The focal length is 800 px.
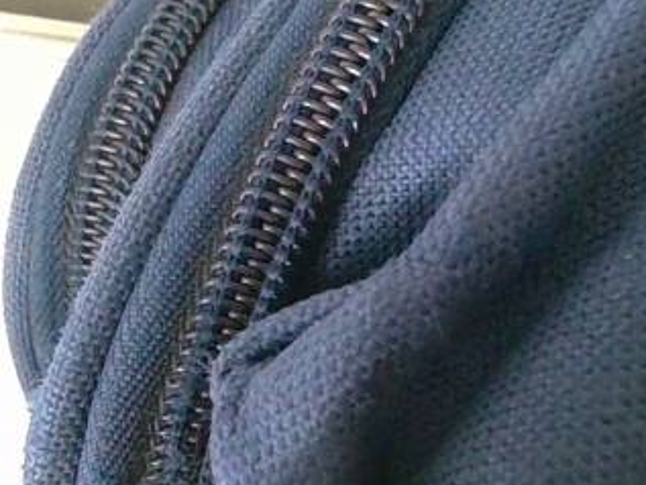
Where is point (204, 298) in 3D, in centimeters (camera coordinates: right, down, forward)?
(-1.0, 0.5, 6.9)

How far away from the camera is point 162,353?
2.78 inches

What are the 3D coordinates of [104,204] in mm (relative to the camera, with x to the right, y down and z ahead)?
(-24, -4, 90)

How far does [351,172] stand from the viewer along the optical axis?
0.066 m

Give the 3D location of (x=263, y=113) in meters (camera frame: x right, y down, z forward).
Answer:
(-0.005, -0.011, 0.072)

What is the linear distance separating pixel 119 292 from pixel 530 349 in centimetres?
3.9

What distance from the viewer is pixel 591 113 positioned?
5.3 cm

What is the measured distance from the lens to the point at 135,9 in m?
0.094

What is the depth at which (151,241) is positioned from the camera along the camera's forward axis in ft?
0.241

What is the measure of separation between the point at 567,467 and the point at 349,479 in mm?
14

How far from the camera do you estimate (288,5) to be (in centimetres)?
7.8

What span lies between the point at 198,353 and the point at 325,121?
22mm

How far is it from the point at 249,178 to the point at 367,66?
0.014m

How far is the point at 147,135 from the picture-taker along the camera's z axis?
8.8 centimetres

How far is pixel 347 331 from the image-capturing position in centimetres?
5.2

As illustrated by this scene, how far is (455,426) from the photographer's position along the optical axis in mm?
52
